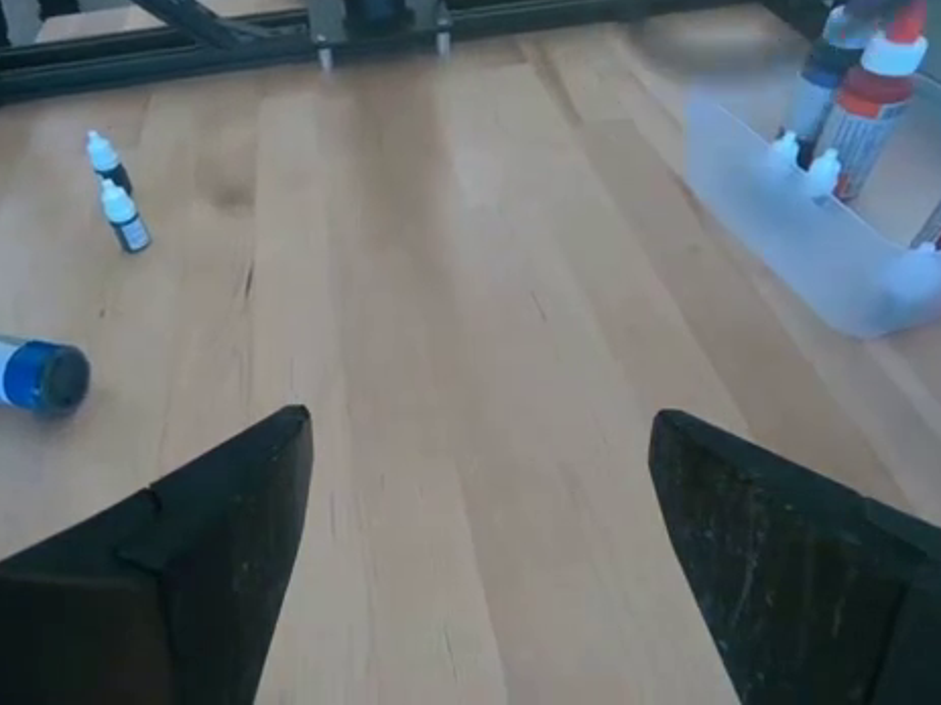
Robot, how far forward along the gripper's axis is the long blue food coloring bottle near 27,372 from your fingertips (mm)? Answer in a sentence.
Along the tool axis, the long blue food coloring bottle near 27,372 sits beyond the tool tip by 198 mm.
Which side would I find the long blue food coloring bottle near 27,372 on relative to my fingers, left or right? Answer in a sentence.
The long blue food coloring bottle near 27,372 lies to the gripper's left.
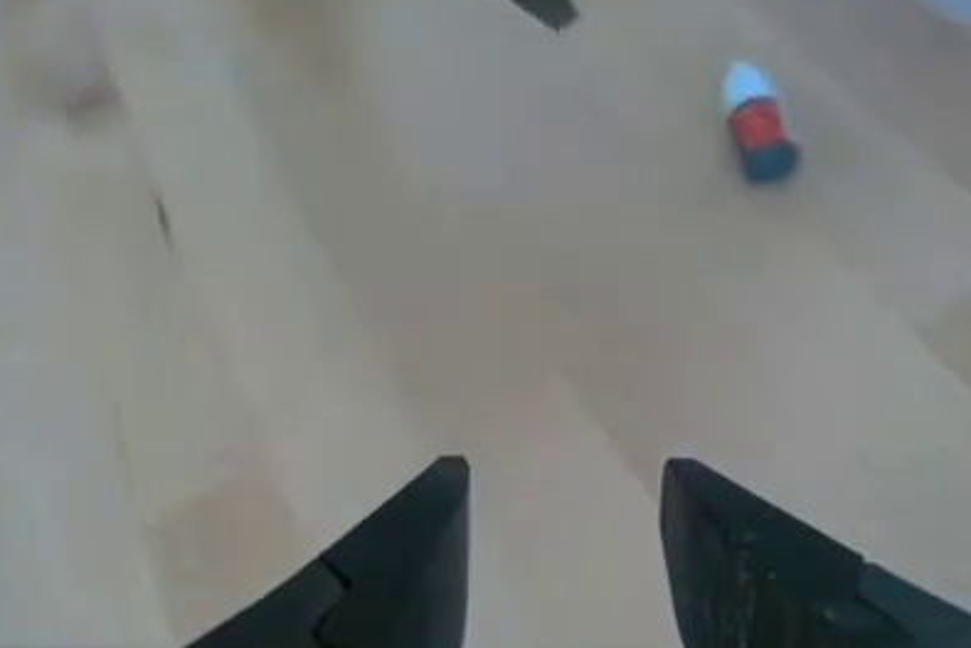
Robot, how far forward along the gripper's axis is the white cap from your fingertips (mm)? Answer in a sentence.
Along the tool axis, the white cap sits beyond the tool tip by 203 mm.
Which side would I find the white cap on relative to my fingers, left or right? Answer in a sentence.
The white cap lies to the gripper's right.
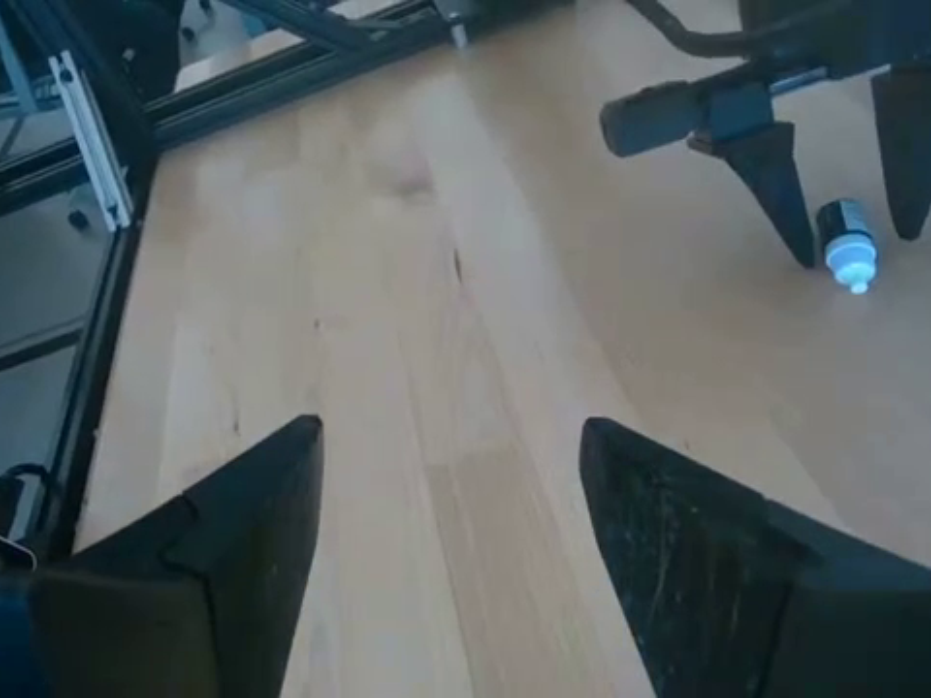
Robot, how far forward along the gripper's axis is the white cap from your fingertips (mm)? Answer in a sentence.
Along the tool axis, the white cap sits beyond the tool tip by 169 mm.
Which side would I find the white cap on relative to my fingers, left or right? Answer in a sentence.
The white cap lies to the gripper's right.
